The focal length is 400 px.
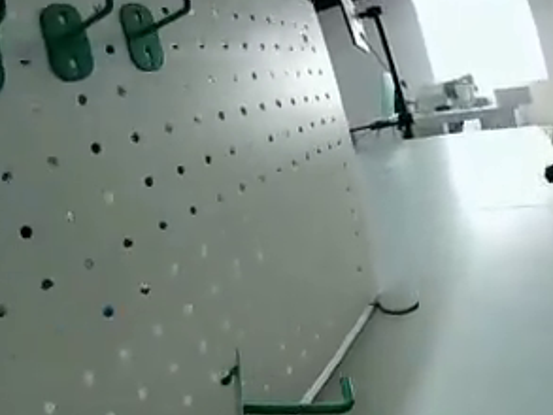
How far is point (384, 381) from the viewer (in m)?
0.336

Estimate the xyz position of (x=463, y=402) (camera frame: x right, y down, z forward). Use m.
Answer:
(0.162, 0.156, 0.279)

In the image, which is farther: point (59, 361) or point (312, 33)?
point (312, 33)

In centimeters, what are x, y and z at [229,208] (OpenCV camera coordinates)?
(-3.1, 0.1, 26.3)

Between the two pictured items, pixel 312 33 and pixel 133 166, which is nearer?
pixel 133 166

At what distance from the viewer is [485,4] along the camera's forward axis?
179.71 inches

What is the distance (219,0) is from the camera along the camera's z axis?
0.898 ft

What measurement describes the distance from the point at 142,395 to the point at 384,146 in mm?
1863

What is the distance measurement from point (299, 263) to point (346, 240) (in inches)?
4.05

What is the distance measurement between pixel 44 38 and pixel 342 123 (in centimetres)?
33.5

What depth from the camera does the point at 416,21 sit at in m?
5.081

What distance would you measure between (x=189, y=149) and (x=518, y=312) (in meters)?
0.380

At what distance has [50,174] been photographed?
0.159 metres

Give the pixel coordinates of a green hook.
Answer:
(310, 408)

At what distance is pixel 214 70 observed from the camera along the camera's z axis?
26.2 cm

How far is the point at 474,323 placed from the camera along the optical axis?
15.08 inches

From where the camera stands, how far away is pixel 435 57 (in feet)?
16.706

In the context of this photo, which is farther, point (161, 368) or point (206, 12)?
point (206, 12)
